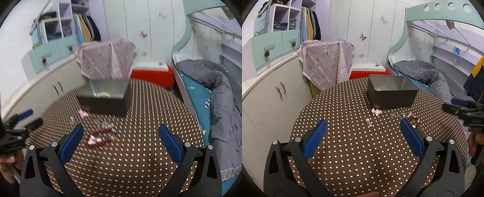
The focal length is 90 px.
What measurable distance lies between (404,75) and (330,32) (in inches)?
55.44

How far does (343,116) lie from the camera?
234 millimetres

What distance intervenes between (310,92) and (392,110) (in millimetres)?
1162

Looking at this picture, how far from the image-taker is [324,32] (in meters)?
1.191

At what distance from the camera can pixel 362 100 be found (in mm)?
297

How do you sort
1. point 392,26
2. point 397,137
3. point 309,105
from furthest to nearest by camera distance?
1. point 392,26
2. point 309,105
3. point 397,137

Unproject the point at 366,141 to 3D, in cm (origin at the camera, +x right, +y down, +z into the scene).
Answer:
(0.7, 10.1, 18.0)

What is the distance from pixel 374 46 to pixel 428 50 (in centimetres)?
127.0

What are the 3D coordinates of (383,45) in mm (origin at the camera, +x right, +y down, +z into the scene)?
(367, -882, 1521)

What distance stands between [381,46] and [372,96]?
1.574 m

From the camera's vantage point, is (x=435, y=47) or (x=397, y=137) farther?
(x=435, y=47)

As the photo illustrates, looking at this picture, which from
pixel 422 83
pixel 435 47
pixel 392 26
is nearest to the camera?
pixel 422 83

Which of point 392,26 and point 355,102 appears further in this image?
point 392,26

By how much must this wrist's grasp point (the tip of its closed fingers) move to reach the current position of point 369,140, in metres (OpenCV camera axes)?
(0.013, 0.065, 0.052)

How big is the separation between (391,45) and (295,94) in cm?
168.2

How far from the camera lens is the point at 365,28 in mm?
1322

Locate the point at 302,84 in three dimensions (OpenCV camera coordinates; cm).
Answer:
(-68.4, -10.6, 88.5)

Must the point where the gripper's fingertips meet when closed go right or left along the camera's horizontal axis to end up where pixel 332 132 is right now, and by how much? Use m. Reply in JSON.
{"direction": "left", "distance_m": 0.070}

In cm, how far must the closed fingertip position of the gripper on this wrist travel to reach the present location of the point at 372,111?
11.6

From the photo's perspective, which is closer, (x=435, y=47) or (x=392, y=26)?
(x=392, y=26)

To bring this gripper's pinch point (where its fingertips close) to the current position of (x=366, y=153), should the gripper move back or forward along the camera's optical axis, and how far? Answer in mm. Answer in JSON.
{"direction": "forward", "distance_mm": 26}

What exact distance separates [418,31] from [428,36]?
0.317 m

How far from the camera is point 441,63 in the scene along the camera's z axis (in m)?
1.424

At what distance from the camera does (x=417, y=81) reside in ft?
3.636

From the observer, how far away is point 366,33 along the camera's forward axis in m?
1.373

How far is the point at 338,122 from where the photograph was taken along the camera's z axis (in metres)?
0.216

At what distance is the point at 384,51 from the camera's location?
159.7cm
